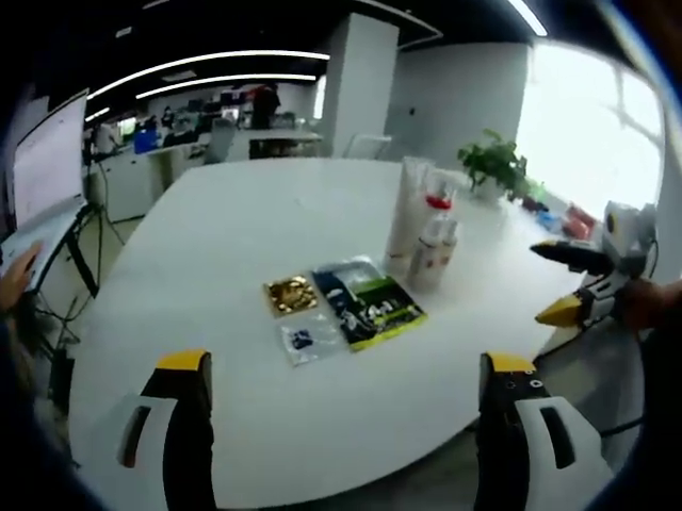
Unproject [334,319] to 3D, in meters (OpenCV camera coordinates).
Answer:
(-0.015, 0.083, 0.278)

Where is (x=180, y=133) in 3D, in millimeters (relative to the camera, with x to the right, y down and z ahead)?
(-1785, -1305, 1693)

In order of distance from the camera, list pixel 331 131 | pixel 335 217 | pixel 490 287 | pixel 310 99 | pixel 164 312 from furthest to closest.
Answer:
pixel 310 99
pixel 331 131
pixel 335 217
pixel 490 287
pixel 164 312

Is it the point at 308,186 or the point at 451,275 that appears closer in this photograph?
the point at 451,275

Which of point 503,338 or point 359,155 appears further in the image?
point 359,155

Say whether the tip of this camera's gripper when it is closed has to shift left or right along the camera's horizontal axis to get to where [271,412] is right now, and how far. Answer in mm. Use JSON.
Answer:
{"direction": "left", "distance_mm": 69}

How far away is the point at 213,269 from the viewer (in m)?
0.322

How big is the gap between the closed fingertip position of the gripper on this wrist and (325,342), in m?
0.136

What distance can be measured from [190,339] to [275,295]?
13.4cm

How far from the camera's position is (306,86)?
13.698ft

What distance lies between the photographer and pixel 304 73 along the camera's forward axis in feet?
13.183

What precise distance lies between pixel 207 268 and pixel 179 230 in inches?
7.23

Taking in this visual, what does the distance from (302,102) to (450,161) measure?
373.7cm

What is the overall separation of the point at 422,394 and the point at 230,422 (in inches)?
7.82

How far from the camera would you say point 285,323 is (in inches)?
10.41

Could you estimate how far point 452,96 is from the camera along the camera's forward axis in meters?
2.231

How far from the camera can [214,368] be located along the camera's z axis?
19.3 cm

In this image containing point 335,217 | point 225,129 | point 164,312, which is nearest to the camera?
point 164,312

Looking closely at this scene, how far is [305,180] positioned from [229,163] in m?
0.488

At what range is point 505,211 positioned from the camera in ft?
2.802

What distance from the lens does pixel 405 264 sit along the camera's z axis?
359 millimetres

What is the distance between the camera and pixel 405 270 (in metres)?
0.364

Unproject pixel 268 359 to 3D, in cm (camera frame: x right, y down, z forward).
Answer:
(-8.5, 11.5, 21.9)

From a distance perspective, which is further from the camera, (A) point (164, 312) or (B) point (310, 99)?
(B) point (310, 99)

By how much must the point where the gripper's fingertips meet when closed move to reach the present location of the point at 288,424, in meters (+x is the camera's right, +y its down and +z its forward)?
(-0.051, 0.108, 0.039)

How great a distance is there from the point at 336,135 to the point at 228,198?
2501mm

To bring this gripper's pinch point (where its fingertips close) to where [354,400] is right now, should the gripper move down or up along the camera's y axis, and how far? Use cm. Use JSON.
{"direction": "down", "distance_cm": 9.6}
